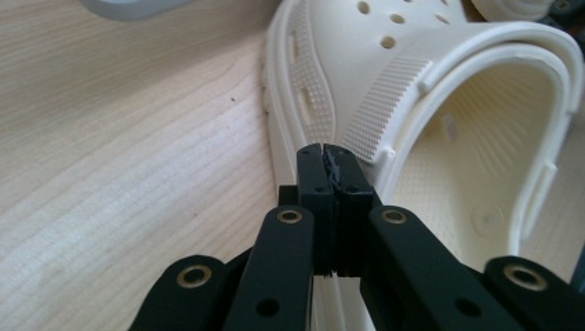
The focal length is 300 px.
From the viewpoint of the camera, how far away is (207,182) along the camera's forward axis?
0.147 meters

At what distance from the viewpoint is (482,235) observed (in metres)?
0.176

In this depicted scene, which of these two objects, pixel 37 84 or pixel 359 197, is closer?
pixel 359 197

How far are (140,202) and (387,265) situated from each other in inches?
4.49

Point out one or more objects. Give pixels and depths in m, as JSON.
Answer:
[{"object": "clog", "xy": [429, 90], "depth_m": 0.095}]

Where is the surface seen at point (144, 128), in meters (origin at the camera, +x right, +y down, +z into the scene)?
(-0.072, -0.018, 0.146)

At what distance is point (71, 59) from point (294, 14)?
116 millimetres

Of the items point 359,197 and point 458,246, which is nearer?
point 359,197

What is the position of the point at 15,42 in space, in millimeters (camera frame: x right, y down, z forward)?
(-130, -58, 141)

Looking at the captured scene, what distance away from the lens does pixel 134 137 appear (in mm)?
143

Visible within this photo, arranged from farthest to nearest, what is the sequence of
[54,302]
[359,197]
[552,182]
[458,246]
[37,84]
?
1. [552,182]
2. [458,246]
3. [37,84]
4. [54,302]
5. [359,197]

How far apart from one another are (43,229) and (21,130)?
4.6 cm

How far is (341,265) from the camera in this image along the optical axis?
0.085 metres

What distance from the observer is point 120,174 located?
136 millimetres

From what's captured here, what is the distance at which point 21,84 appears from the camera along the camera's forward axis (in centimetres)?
13.5

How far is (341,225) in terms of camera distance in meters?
0.082

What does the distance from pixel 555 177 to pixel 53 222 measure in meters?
0.331

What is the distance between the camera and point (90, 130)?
0.453 ft
